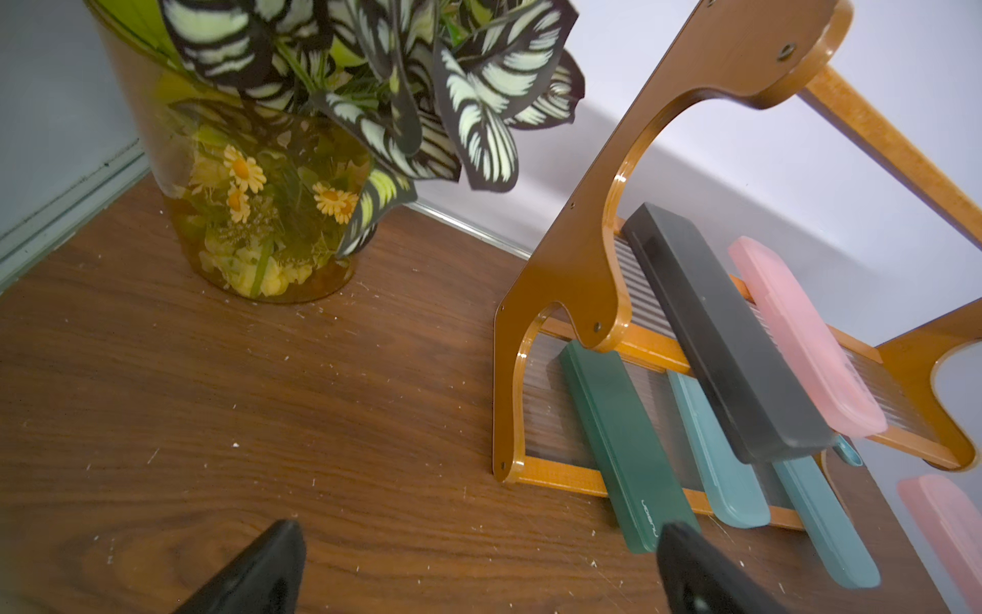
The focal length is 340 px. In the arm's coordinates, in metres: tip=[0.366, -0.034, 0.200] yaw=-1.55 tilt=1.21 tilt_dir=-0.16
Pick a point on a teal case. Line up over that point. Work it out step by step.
Teal case: at (646, 493)
Spot straight below the gripper: (365, 595)
Gap right in the image ≈ 0.216 m
Gap up in the image ≈ 0.073 m
Image right, in the arm's axes = (cos(yaw), sin(yaw)) = (cos(-1.55), sin(-1.55)) = (0.021, -1.000)
Image up, in the arm's axes = (-sin(yaw), cos(yaw)) = (1.000, 0.021)
Move = gap right · image right + gap up · image up = 0.216 · (0.021, -1.000) + 0.073 · (1.000, 0.021) = (0.078, -0.214) m
New position = tip + move = (0.366, -0.034) + (0.078, -0.214) = (0.444, -0.248) m
Length of the move = √(0.078² + (-0.214)²) = 0.228 m
Lined up to begin with (within 0.02 m)? 0.228 ≥ 0.02, so no
